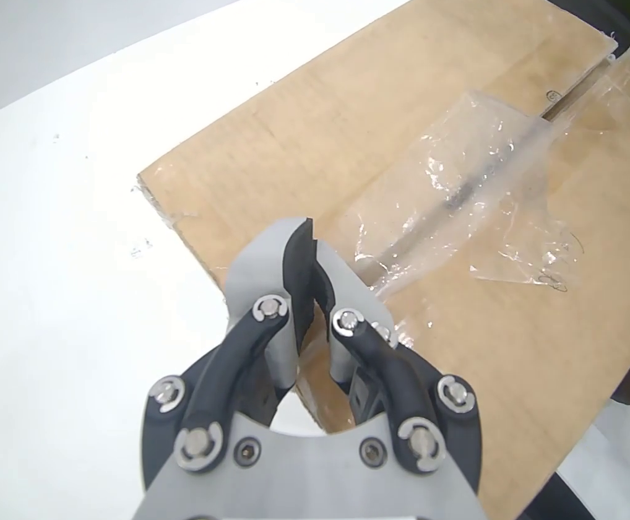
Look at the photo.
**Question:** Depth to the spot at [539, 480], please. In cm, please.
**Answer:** about 12.7 cm

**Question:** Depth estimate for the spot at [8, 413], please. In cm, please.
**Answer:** about 27.2 cm

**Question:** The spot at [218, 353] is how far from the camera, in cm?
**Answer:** about 7.8 cm

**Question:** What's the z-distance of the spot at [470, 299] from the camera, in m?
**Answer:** about 0.145 m

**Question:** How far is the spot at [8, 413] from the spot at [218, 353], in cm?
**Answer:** about 36.0 cm

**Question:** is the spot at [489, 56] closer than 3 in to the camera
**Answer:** no

